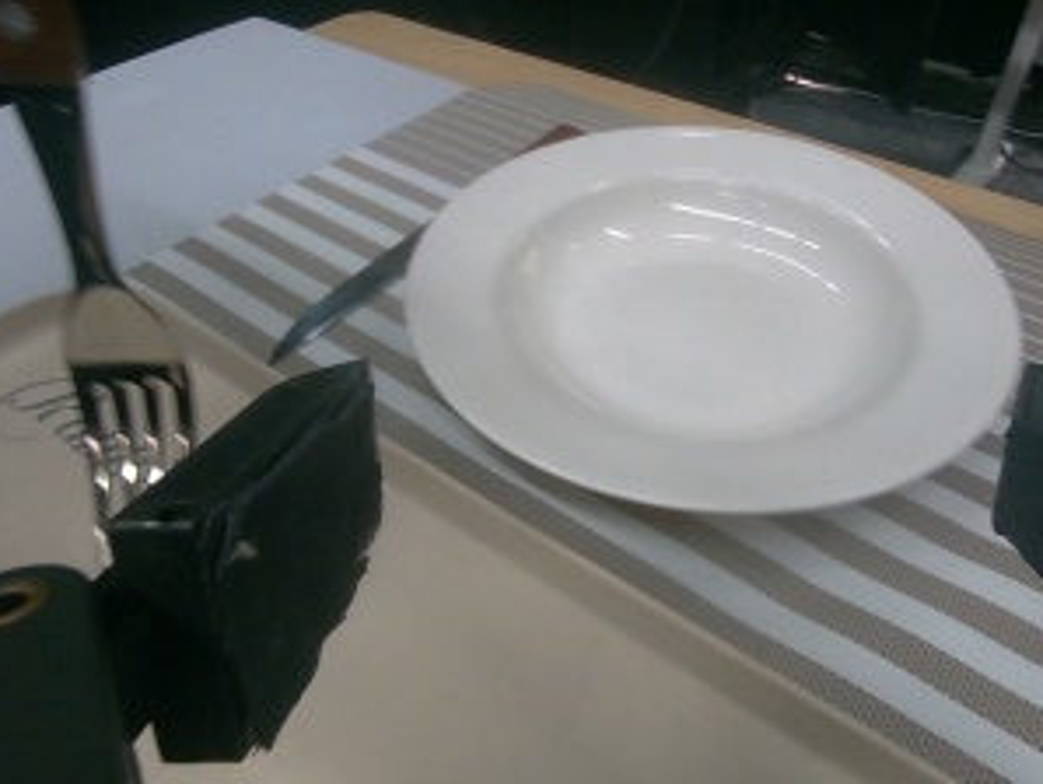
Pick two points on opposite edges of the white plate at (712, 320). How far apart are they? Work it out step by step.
True size ~ 20.2 cm
Edge pixels: (407, 304), (1015, 336)
Apparent size = sqrt((1015 - 407)**2 + (336 - 304)**2) = 609 px
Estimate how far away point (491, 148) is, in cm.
40.4
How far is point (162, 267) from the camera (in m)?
0.326
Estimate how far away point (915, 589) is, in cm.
22.1
